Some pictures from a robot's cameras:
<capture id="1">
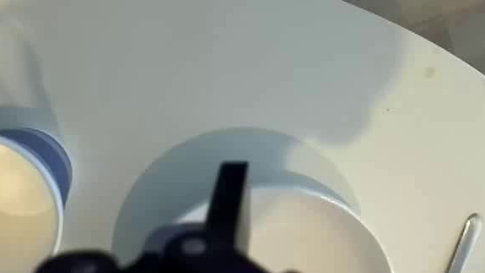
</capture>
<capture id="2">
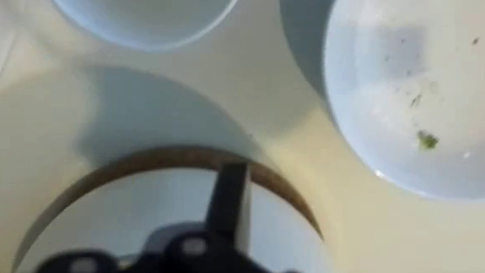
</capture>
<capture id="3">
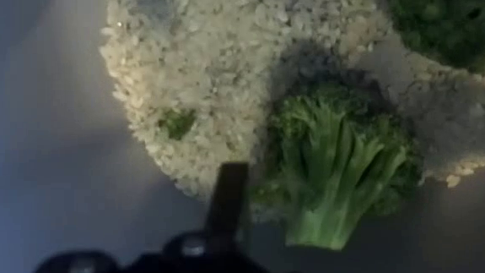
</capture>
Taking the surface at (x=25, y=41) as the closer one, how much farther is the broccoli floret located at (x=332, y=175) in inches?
Roughly 1.2 in farther from the camera.
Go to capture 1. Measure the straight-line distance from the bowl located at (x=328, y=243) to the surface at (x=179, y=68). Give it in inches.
Just about 6.5 in.
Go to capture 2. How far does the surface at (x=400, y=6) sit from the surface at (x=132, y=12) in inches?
The distance is about 6.3 in.
